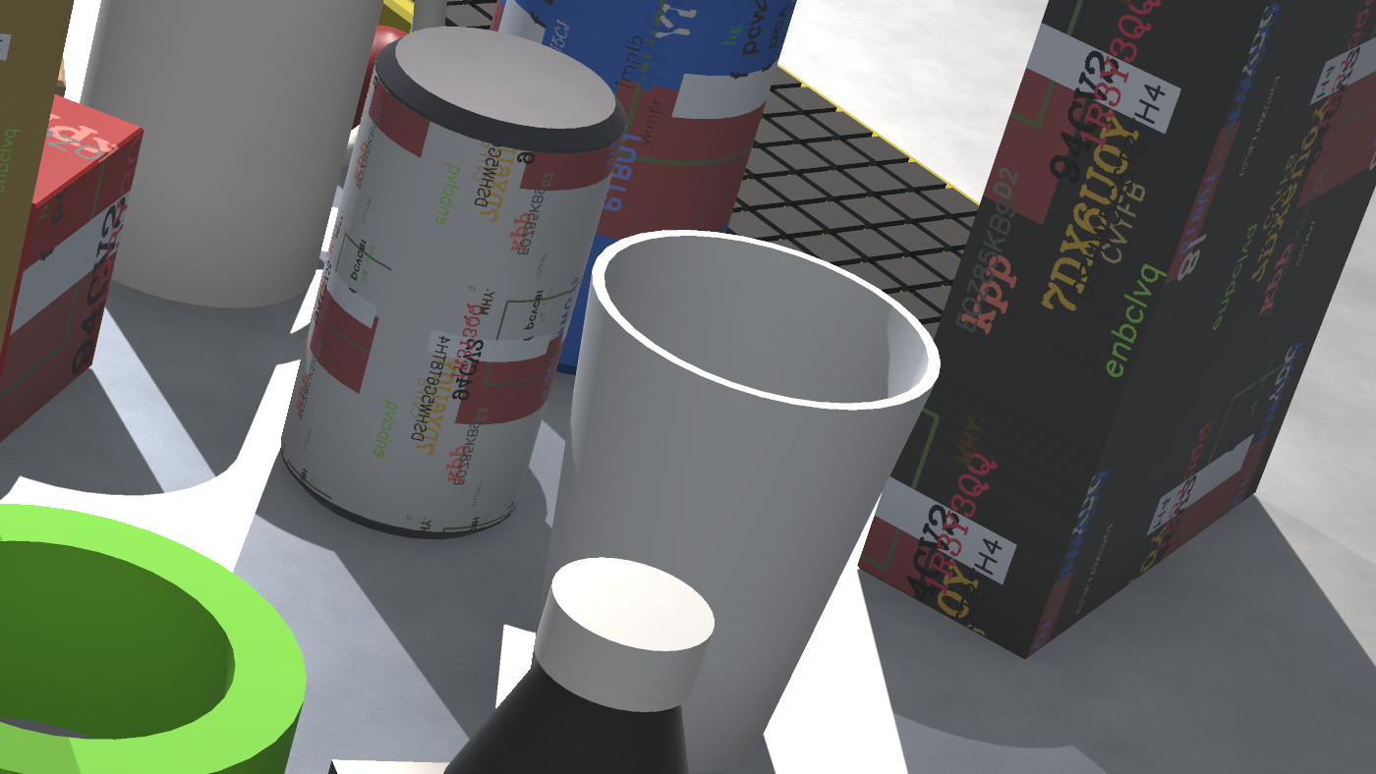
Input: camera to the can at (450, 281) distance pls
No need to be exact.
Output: 918 mm
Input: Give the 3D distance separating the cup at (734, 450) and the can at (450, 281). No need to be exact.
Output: 115 mm
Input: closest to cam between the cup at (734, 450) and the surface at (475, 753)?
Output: the surface at (475, 753)
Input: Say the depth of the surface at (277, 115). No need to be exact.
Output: 1018 mm
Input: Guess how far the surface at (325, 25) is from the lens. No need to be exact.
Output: 1010 mm
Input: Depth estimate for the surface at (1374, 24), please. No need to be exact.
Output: 991 mm
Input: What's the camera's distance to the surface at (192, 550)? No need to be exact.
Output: 829 mm
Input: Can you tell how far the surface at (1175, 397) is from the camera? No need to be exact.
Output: 993 mm
